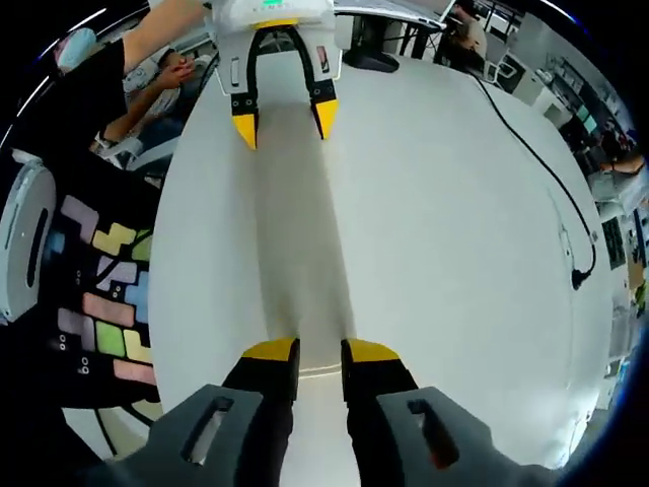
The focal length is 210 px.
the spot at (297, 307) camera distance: 12.6 centimetres.
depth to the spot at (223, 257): 16.5 centimetres.
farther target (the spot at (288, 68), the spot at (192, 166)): The spot at (288, 68).
